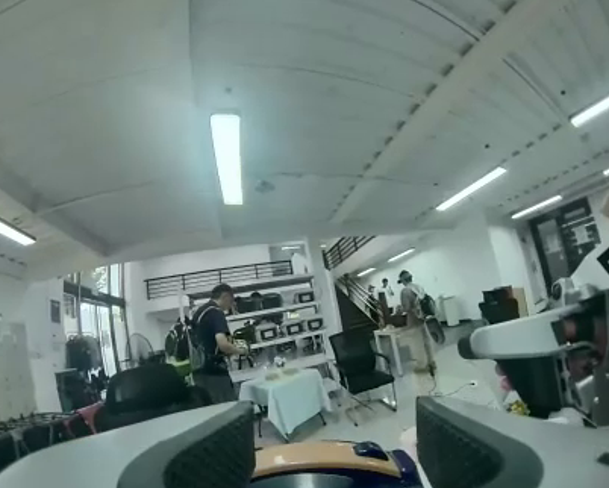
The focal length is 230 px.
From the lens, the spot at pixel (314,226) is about 13.4ft away.
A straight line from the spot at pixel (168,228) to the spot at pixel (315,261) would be 7.6ft long.
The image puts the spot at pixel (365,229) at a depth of 14.2ft.
